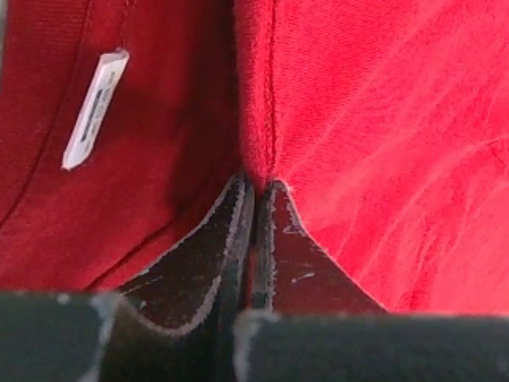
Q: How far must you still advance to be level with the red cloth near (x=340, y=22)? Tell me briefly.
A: The red cloth: 5.9 centimetres.
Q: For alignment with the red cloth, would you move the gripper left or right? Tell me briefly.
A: Going by the photo, right.
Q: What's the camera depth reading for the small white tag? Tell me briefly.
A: About 14.3 centimetres.
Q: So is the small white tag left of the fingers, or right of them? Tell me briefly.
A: Left, as far as I can tell.
